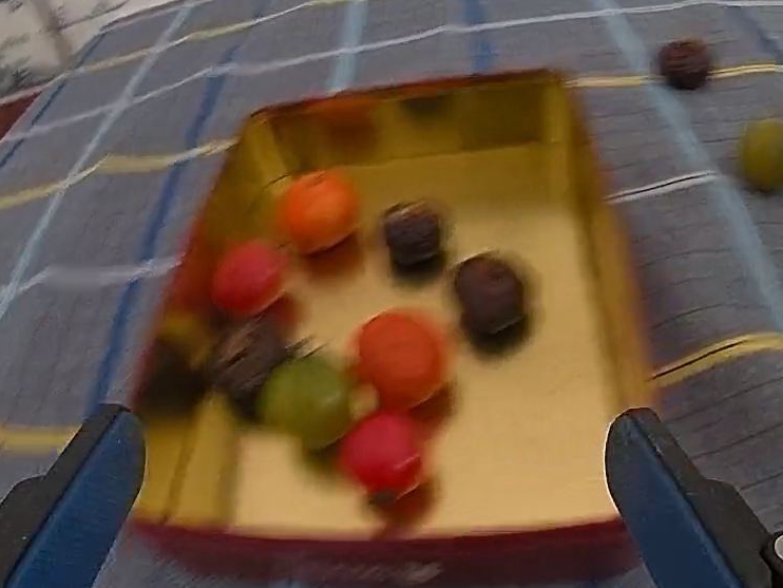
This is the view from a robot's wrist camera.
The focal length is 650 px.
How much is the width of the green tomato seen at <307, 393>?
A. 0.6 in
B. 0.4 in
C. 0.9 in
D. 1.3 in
D.
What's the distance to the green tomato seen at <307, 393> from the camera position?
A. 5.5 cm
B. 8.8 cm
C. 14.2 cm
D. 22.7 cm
D.
